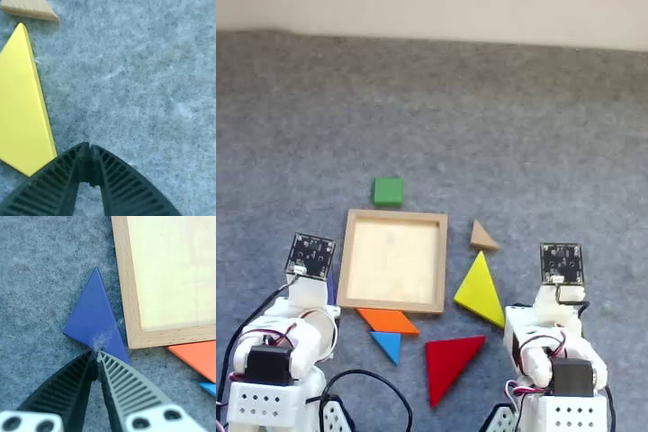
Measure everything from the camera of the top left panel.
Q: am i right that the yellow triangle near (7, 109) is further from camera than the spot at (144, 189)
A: Yes.
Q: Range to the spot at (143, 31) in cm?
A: Estimated at 14.3 centimeters.
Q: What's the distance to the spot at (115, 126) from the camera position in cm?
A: Looks like 13.7 centimeters.
